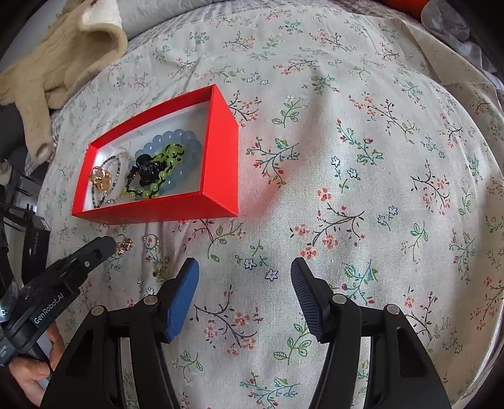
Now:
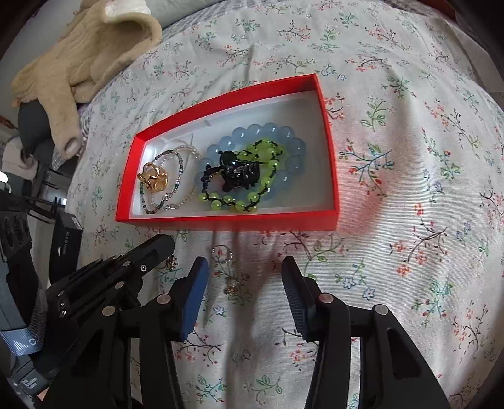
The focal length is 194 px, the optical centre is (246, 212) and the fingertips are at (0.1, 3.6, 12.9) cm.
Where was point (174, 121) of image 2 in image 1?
[117, 132]
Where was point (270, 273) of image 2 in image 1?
[182, 255]
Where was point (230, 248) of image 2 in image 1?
[157, 236]
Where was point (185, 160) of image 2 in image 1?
[123, 163]
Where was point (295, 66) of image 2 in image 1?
[225, 76]
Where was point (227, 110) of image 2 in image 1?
[153, 121]
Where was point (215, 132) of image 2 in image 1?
[145, 139]
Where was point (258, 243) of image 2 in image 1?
[175, 230]
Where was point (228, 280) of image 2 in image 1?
[156, 264]
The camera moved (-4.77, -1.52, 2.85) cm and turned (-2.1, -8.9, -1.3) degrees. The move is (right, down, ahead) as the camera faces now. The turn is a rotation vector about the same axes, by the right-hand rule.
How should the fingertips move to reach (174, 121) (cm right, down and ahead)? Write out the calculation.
Same point in image 1: (117, 132)
Lens distortion: too large to triangulate
Estimated depth ≈ 15.3 cm
Right of the camera ≈ -6.5 cm
Down from the camera ≈ -8.2 cm
Offset = (right, down, depth) - fingertips = (-6.5, -8.2, 15.3) - (0.1, 3.6, 12.9) = (-6.6, -11.8, 2.4) cm
Between the fingers? no
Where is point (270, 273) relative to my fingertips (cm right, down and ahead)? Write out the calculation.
Same point in image 1: (182, 255)
Lens distortion: too large to triangulate
Estimated depth ≈ 13.7 cm
Right of the camera ≈ 1.8 cm
Down from the camera ≈ 4.5 cm
Offset = (right, down, depth) - fingertips = (1.8, 4.5, 13.7) - (0.1, 3.6, 12.9) = (1.7, 0.9, 0.8) cm
Between the fingers? maybe
